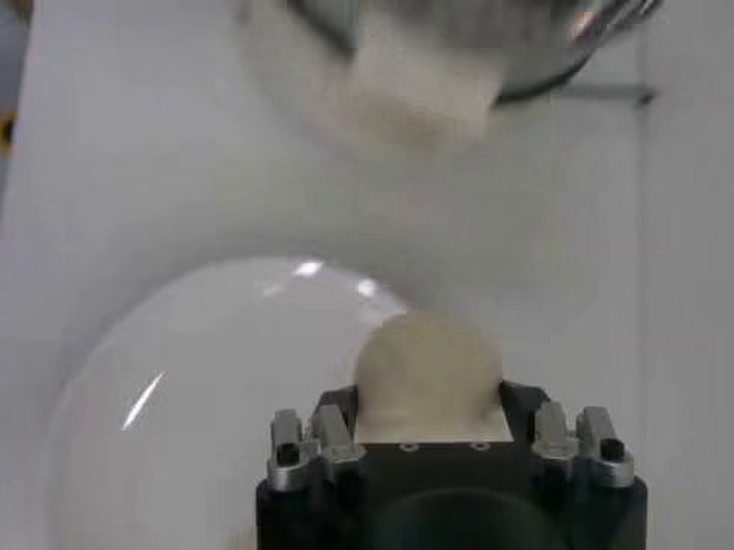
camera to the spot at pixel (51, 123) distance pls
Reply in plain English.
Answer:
The distance between the lens and the spot at pixel (51, 123) is 39.8cm.
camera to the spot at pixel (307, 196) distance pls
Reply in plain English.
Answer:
The distance between the lens and the spot at pixel (307, 196) is 43.7cm.
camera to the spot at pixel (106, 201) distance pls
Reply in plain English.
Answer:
The distance between the lens and the spot at pixel (106, 201) is 39.9cm.
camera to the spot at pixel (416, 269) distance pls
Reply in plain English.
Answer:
The distance between the lens and the spot at pixel (416, 269) is 45.4cm.
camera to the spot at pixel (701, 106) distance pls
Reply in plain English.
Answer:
The distance between the lens and the spot at pixel (701, 106) is 45.8cm.
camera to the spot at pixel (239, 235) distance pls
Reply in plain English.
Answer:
The distance between the lens and the spot at pixel (239, 235) is 42.0cm.
